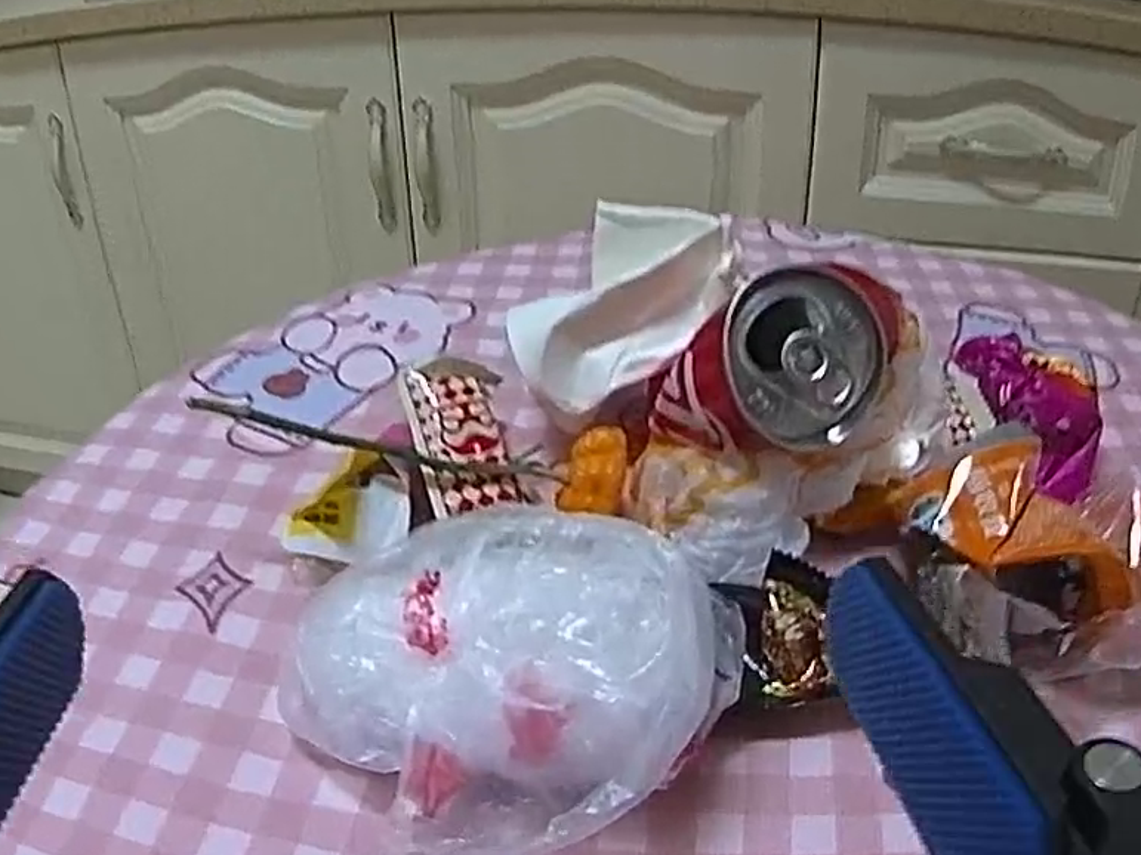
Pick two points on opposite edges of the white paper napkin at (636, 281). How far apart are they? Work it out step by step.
Real size ~ 8.6 cm
Endpoints: (533, 393), (701, 212)
Size in pixels = sqrt((701 - 533)**2 + (393 - 212)**2) = 247 px
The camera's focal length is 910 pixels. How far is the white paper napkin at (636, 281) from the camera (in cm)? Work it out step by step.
Distance from the camera = focal length * real size / size in pixels = 910 * 8.6 / 247 = 31.7 cm
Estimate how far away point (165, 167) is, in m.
0.98
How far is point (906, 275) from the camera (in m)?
0.42
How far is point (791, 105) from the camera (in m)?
0.80
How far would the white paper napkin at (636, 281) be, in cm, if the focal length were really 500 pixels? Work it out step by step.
Distance from the camera = focal length * real size / size in pixels = 500 * 8.6 / 247 = 17.4 cm
